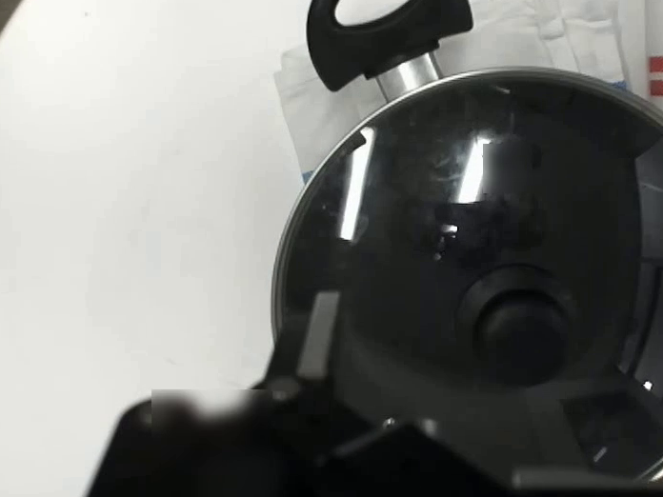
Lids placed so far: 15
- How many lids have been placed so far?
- 15 lids
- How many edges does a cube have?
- 12 edges
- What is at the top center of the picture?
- It is a black handle attached to the side of a pot.
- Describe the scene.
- A pot with a dark, shiny lid sits on a white surface, partly over a folded white cloth or similar sheet. Bright light reflections show on the lid, and blurry dark gripper parts fill the bottom of the view.
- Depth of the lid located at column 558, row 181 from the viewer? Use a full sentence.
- The distance from the camera to the lid located at column 558, row 181 is 0.342 metres.
